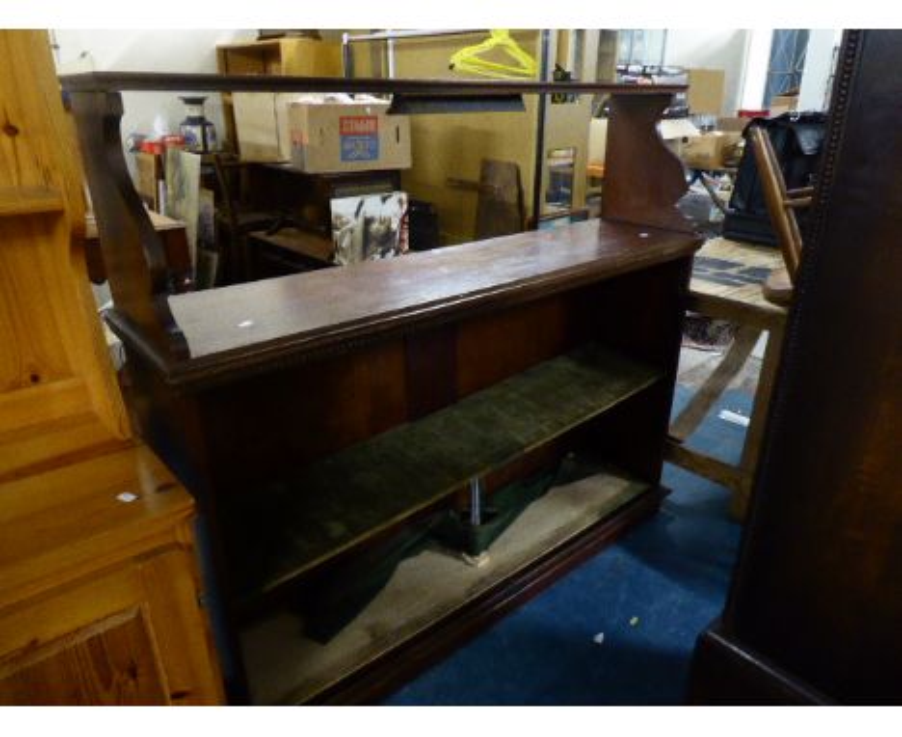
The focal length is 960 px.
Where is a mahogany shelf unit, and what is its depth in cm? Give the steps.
Pixel: (397, 381)
Edge pixels: (160, 450), (687, 288)
Size in the image = √((687 − 160)² + (450 − 288)²) = 551 px
Physical size ≈ 132.5 cm
Distance = focal length × physical size / size in the image = 960 × 132.5 / 551 = 230.9 cm
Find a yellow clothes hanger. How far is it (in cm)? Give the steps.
Pixel: (496, 68)
Edge pixels: (451, 56), (534, 60)
Size in the image = √((534 − 451)² + (60 − 56)²) = 83 px
Physical size ≈ 30.3 cm
Distance = focal length × physical size / size in the image = 960 × 30.3 / 83 = 350.5 cm
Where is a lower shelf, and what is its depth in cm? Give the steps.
Pixel: (421, 464)
Edge pixels: (236, 564), (640, 363)
Size in the image = √((640 − 236)² + (564 − 363)²) = 451 px
Physical size ≈ 109.3 cm
Distance = focal length × physical size / size in the image = 960 × 109.3 / 451 = 232.7 cm
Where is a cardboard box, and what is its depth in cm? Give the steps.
Pixel: (347, 137)
Edge pixels: (291, 134), (409, 141)
Size in the image = √((409 − 291)² + (141 − 134)²) = 118 px
Physical size ≈ 47.8 cm
Distance = focal length × physical size / size in the image = 960 × 47.8 / 118 = 388.9 cm
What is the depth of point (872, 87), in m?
1.705
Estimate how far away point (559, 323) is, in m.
2.779
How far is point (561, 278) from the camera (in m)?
2.234
